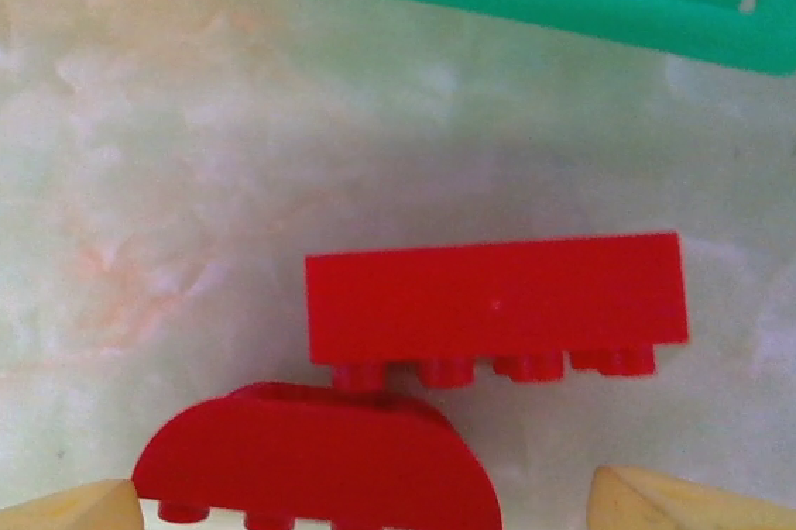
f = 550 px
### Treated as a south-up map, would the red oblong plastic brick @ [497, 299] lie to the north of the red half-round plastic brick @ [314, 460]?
no

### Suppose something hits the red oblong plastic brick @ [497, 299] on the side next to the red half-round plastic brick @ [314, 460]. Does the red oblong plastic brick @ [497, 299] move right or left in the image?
right

